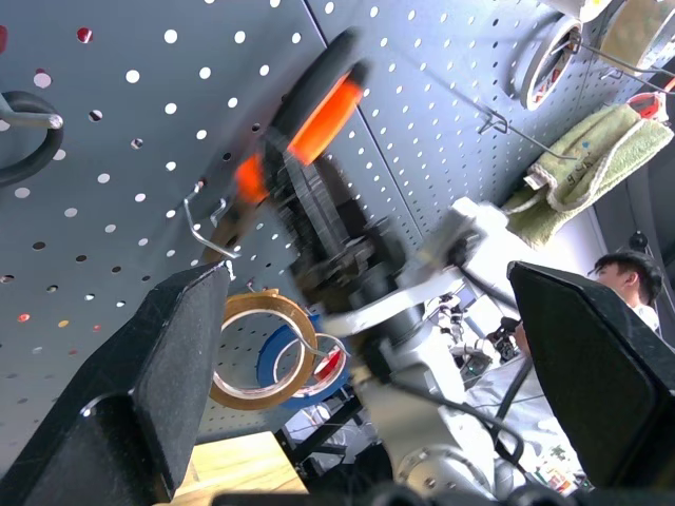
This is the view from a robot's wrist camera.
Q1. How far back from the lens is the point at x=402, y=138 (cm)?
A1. approximately 40 centimeters

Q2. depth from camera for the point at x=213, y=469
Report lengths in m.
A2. approximately 0.49 meters

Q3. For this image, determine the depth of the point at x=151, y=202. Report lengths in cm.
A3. approximately 26 centimeters

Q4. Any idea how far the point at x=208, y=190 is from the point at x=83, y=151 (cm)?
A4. approximately 8 centimeters

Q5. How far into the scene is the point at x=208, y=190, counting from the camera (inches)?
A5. approximately 11 inches

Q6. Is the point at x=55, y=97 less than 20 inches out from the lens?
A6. yes

